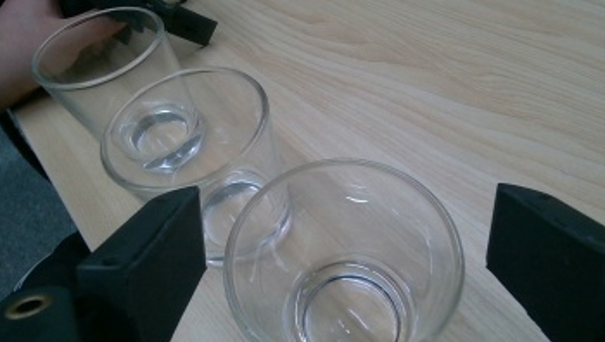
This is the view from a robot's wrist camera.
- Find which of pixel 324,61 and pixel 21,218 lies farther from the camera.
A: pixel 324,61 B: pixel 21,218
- B
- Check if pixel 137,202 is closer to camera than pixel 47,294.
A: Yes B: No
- B
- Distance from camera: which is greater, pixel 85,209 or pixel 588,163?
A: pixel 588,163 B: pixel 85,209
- B
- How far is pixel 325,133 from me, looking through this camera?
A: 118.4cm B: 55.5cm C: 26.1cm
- C
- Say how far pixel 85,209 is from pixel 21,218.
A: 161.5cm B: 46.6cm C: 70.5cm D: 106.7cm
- D
